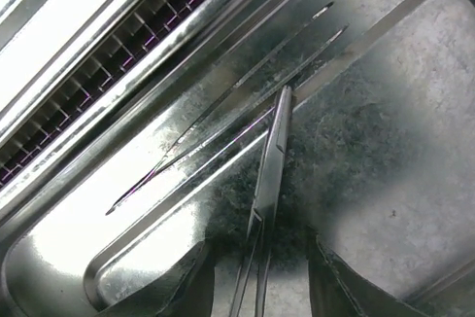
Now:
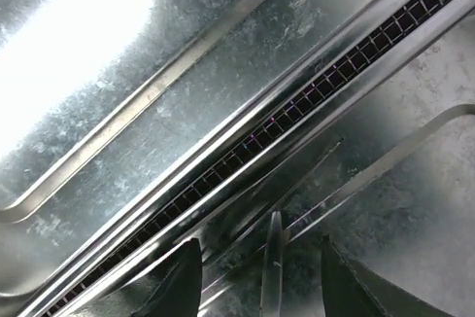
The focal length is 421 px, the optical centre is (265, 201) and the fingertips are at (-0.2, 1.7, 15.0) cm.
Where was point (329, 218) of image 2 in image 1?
[292, 118]
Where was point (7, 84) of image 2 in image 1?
out of view
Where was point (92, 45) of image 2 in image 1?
out of view
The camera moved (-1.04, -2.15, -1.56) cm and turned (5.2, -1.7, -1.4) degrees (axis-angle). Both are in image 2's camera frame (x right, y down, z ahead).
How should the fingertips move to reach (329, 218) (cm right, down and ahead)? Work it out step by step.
Match in image 1: (292, 118)
Lens distortion: small
With the camera's turn undone = (292, 118) rotated by (-5.2, 1.7, 1.4) degrees = (306, 158)
Parallax in y = 158 - 218 = -60 px
Pixels from centre = 158 - 201 = -43 px
Depth = (focal length · move down - pixels from centre · move ahead) / parallax = (421 · (-2.15) - (-43) · (-1.56)) / (-60) = (-905.15 - 67.08) / (-60) = -972.23 / (-60) = 16.2 cm
Right of the camera = (x - centre x) · depth / focal length = (329 - 265) · 16.2 / 421 = 2.5 cm
Down from the camera = (y - centre y) · depth / focal length = (218 - 201) · 16.2 / 421 = 0.7 cm
Offset = (right, down, depth) - fingertips = (2.5, 0.7, 16.2) - (-0.2, 1.7, 15.0) = (2.7, -1.0, 1.2) cm
If I closed now, would that point be between the fingertips? no
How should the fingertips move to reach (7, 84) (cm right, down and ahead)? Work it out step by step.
Match in image 1: out of view, so can't triangulate
Estimated depth ≈ 14.9 cm
Right of the camera = (x - centre x) · depth / focal length = (7 - 265) · 14.9 / 421 = -9.1 cm
Down from the camera = (y - centre y) · depth / focal length = (84 - 201) · 14.9 / 421 = -4.1 cm
Offset = (right, down, depth) - fingertips = (-9.1, -4.1, 14.9) - (-0.2, 1.7, 15.0) = (-8.9, -5.8, -0.1) cm
If I closed now, would that point be between the fingertips? no
